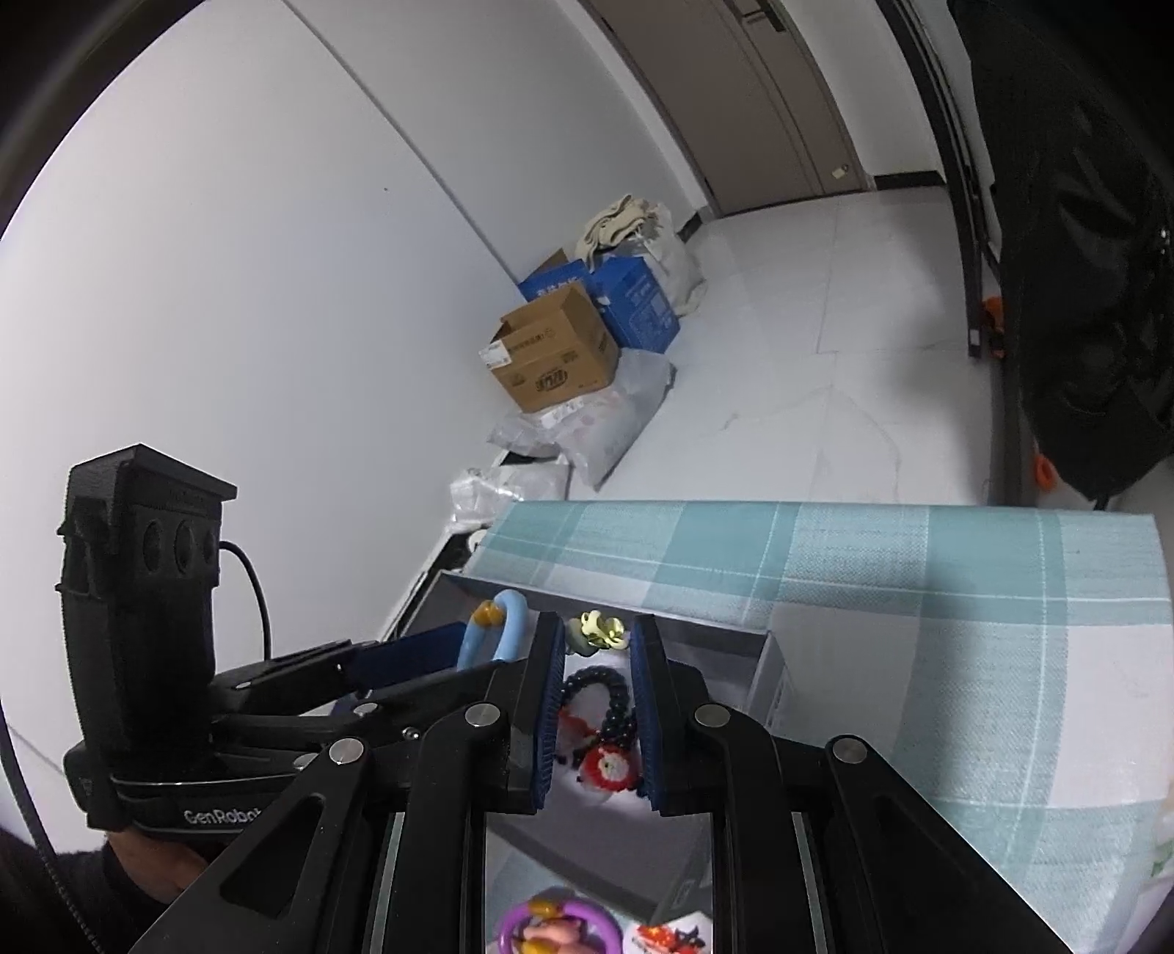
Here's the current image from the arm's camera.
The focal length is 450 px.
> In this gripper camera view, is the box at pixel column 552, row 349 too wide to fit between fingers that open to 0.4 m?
nope
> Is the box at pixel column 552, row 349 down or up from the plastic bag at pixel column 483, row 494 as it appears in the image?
up
